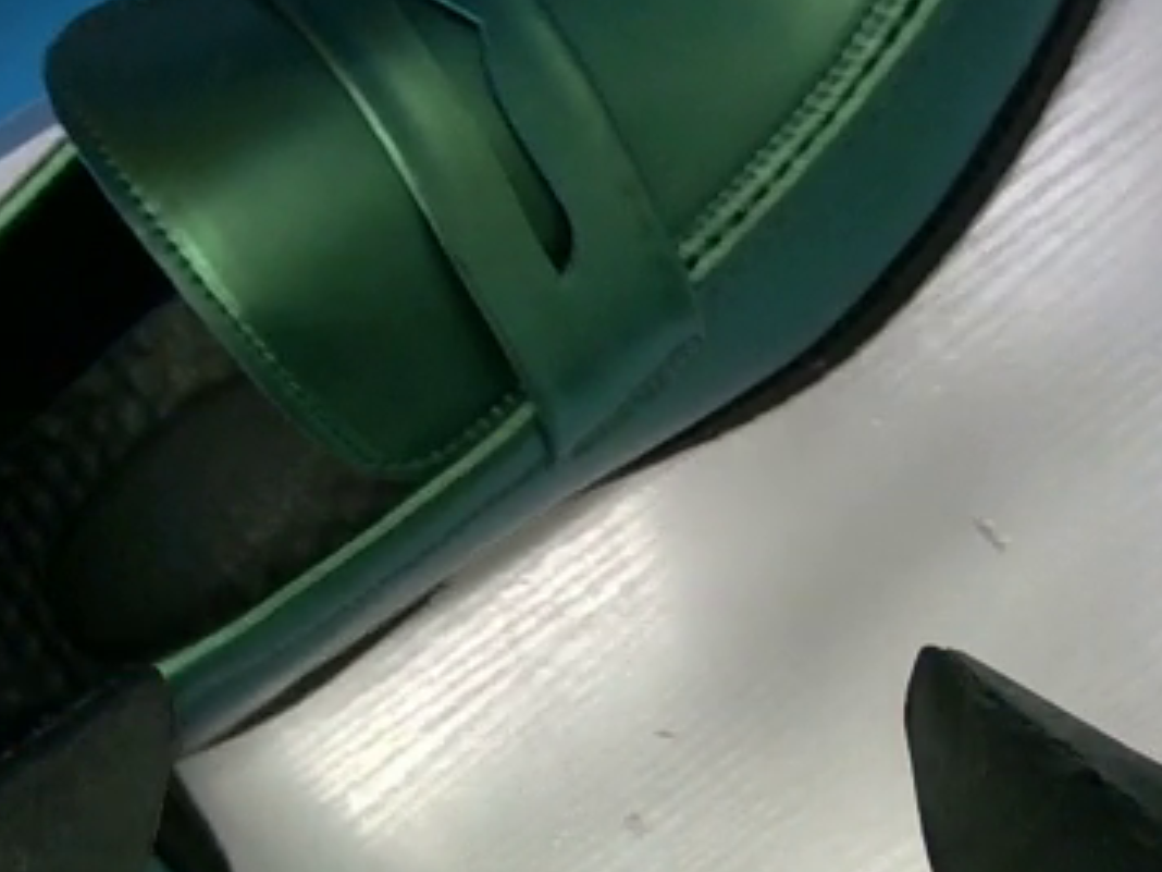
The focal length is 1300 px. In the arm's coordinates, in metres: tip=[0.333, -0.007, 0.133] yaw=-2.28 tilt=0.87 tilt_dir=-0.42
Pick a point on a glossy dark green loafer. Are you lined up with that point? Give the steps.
Glossy dark green loafer: pixel (514, 164)
Where the gripper would land if lowered straight down: (738, 594)
Offset right in the picture ≈ -0.013 m
Offset up in the picture ≈ 0.067 m
Picture right, in the arm's axes = (cos(yaw), sin(yaw)) = (cos(-2.28), sin(-2.28)) = (-0.651, -0.759)
Picture up, in the arm's axes = (-sin(yaw), cos(yaw)) = (0.759, -0.651)
Move = offset right × picture right + offset up × picture up = -0.013 × (-0.651, -0.759) + 0.067 × (0.759, -0.651) = (0.059, -0.034) m
New position = tip + move = (0.333, -0.007) + (0.059, -0.034) = (0.392, -0.041) m
Length of the move = √(0.059² + (-0.034)²) = 0.068 m
Lined up (within 0.02 m)? 0.068 ≥ 0.02, so no
